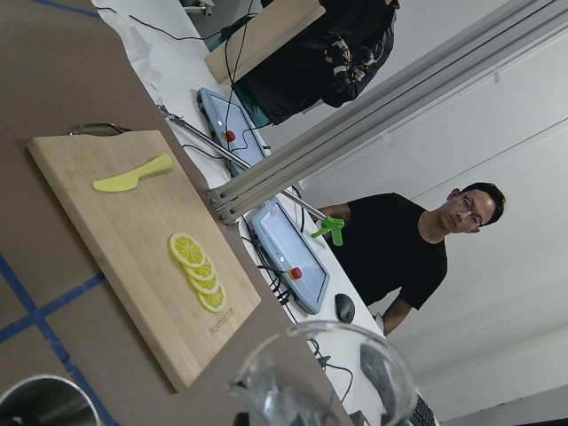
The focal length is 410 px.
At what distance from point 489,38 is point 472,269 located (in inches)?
89.55

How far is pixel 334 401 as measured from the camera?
169 mm

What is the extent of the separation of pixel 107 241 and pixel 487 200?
1.579m

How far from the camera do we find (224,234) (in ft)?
2.292

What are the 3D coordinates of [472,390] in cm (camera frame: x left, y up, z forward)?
(-100.7, -96.4, 220.0)

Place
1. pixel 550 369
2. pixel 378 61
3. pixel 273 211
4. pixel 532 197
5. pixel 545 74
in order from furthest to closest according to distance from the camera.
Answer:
pixel 532 197 → pixel 545 74 → pixel 550 369 → pixel 378 61 → pixel 273 211

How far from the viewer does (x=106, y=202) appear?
0.498 m

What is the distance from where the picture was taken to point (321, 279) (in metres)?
1.173

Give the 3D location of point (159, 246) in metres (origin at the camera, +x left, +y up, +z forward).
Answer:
(0.166, -0.046, 0.540)

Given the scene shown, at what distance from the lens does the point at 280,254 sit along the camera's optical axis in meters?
1.033

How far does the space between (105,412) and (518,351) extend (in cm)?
239.8

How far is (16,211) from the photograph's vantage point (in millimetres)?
415

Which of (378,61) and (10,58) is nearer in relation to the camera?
(10,58)

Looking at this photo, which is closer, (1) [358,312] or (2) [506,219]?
(1) [358,312]

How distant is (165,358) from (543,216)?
249.6 centimetres

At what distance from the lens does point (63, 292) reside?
0.415 metres

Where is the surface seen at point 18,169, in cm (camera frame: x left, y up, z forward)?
(28.6, 4.5, 43.9)

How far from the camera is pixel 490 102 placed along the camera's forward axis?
226.8 centimetres

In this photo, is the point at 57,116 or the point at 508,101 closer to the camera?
the point at 57,116

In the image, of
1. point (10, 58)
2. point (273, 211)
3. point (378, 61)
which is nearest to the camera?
point (10, 58)

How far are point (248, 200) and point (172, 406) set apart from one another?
13.49 inches

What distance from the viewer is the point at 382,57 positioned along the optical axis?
131.3cm

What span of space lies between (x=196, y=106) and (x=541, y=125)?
199.0 centimetres
